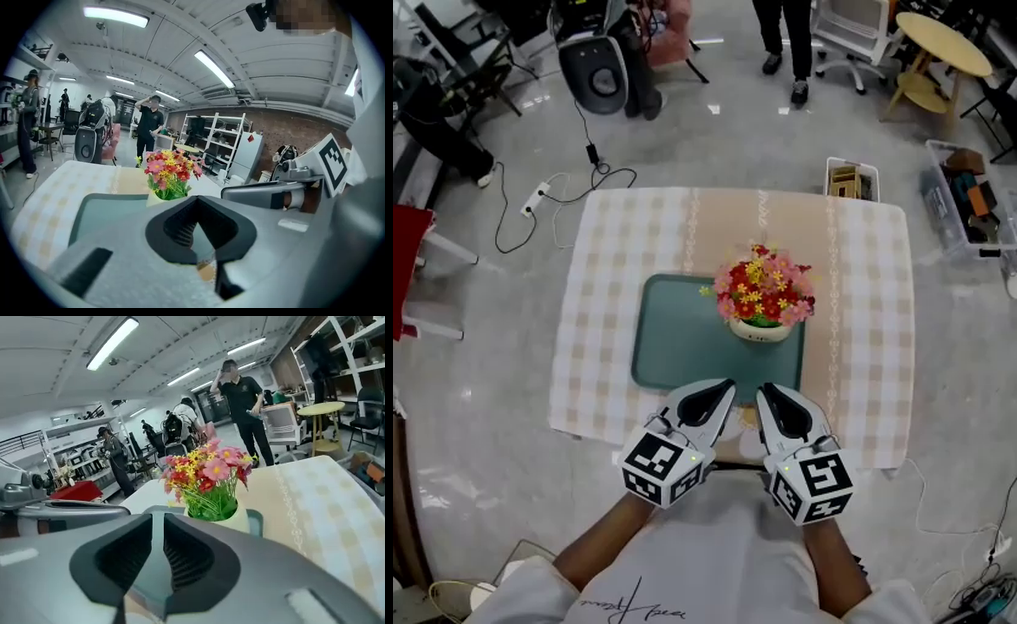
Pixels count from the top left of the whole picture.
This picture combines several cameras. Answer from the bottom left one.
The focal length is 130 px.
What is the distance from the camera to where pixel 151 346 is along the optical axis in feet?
6.675

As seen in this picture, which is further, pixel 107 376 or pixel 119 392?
pixel 119 392

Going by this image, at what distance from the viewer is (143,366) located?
2685 millimetres

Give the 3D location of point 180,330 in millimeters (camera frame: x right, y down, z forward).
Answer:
(-59, -2896, 1892)

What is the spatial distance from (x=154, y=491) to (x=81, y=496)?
1.509 meters

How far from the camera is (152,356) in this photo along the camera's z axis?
8.180ft

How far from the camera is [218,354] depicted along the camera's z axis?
368.1cm

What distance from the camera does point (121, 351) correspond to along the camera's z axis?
173.8 cm

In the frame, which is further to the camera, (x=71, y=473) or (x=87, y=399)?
(x=87, y=399)

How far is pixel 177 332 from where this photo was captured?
1916 mm

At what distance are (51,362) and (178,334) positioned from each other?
105.08 inches

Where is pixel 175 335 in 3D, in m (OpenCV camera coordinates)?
(-0.188, -2.899, 1.990)

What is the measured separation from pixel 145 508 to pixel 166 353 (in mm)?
3595

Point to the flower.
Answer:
(209, 475)

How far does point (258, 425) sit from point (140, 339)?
2.681m

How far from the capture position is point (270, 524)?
0.267 metres

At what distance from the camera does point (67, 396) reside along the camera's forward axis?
6.518 feet

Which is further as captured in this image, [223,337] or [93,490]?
[223,337]
